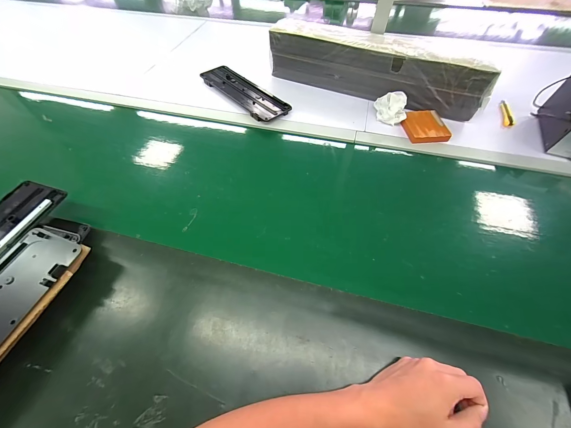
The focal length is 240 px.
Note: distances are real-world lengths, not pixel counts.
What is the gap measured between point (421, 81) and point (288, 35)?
1.300 ft

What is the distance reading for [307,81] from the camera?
30.96 inches

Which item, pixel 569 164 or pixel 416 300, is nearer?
pixel 416 300

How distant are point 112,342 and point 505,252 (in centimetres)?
69.9

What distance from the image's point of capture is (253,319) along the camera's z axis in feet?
1.27

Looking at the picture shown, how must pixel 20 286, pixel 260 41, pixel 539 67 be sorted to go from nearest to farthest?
pixel 20 286, pixel 539 67, pixel 260 41

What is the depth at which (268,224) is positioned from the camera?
50.6 centimetres

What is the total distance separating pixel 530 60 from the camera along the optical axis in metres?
0.75

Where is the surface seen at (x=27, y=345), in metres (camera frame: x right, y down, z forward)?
(-0.396, 0.201, 0.369)

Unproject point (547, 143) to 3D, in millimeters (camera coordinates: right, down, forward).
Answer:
(649, -174, 597)

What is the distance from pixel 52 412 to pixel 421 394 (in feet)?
1.59

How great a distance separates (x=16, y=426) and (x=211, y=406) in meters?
0.26

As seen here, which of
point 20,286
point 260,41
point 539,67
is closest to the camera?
point 20,286

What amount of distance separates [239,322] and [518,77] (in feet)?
3.46

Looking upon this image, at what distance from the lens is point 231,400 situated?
33.2 centimetres

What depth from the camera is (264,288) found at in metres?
0.41

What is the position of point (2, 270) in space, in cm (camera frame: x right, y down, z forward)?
(-44.2, 8.9, 37.8)

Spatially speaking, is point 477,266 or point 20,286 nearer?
point 20,286

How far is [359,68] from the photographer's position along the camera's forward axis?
684 mm

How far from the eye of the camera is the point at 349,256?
1.492 ft

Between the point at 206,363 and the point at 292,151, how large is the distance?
0.50 meters

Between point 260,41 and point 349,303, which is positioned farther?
point 260,41

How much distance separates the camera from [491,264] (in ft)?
1.45
